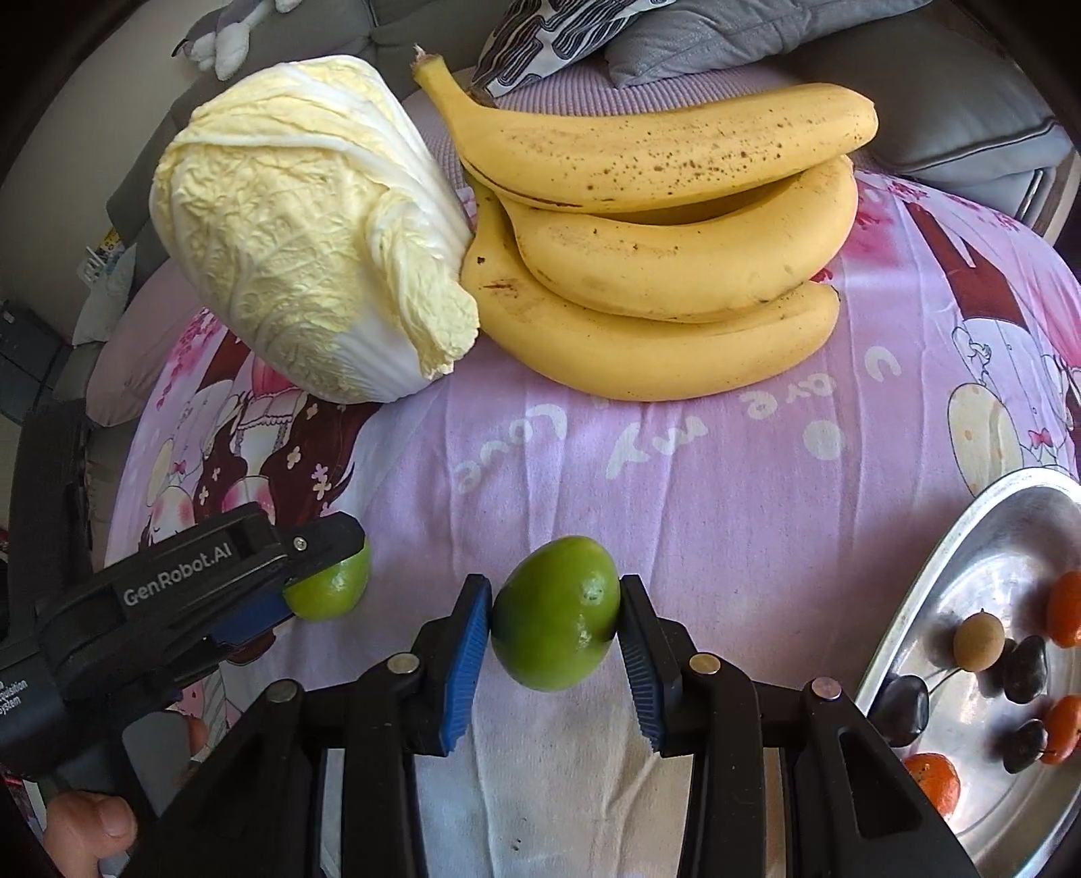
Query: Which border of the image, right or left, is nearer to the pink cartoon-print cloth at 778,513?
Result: right
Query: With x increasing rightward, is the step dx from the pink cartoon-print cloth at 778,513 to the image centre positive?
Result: no
